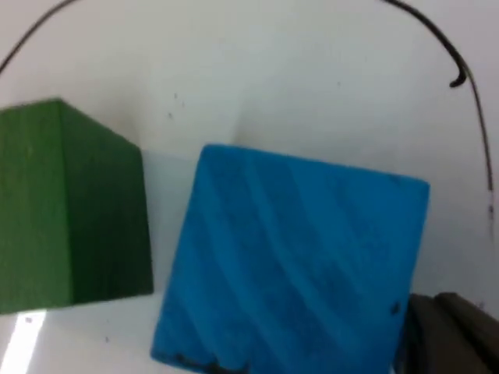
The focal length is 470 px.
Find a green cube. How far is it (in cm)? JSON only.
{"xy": [70, 202], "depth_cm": 11.1}
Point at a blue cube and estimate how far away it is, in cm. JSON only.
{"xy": [288, 266], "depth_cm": 9.9}
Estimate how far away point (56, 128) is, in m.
0.113
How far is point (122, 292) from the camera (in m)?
0.131
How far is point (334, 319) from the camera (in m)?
0.096
